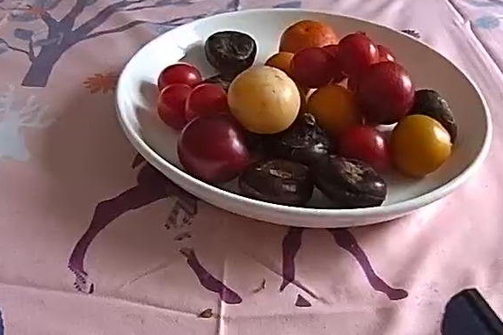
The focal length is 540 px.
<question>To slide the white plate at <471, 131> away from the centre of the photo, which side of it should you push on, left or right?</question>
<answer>left</answer>
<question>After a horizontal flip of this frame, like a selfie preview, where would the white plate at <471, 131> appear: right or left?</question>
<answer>left</answer>
